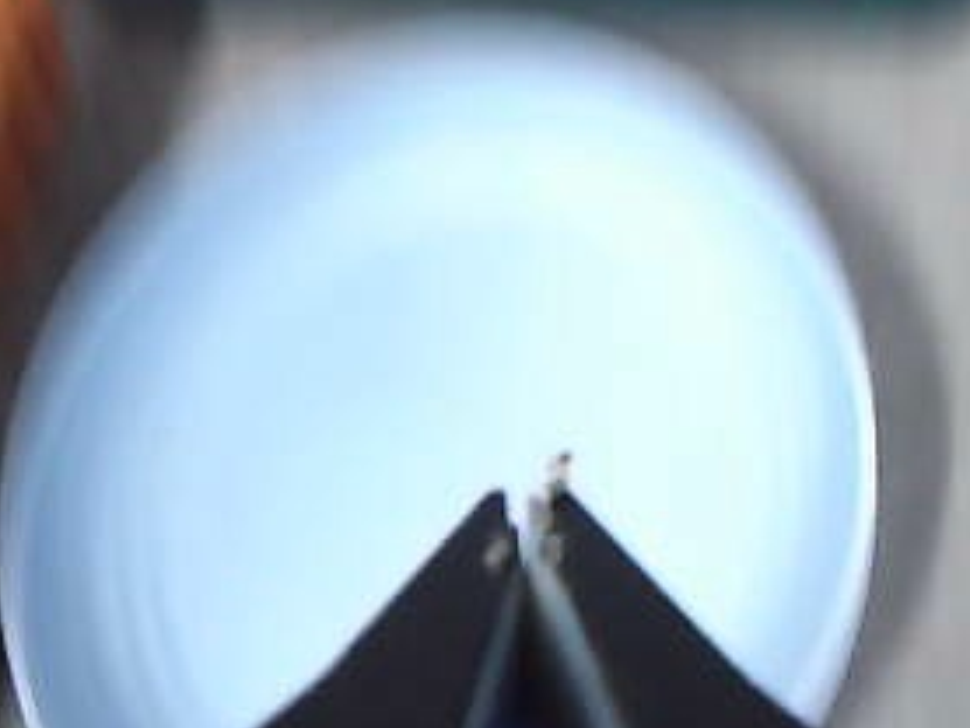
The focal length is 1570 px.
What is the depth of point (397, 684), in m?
0.10
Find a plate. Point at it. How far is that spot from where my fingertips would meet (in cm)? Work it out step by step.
Where the fingertips would meet: at (541, 605), depth ≈ 12.3 cm
Plate: at (428, 334), depth ≈ 38.0 cm
Ahead = object depth − fingertip depth = 38.0 − 12.3 = 25.7 cm
Right of the fingertips ≈ -2.5 cm
Down from the fingertips ≈ -0.4 cm
Distance = √(ahead² + right² + down²) = √(25.7² + (-2.5)² + (-0.4)²) = 25.8 cm
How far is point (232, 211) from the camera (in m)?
0.40
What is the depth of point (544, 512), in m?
0.12
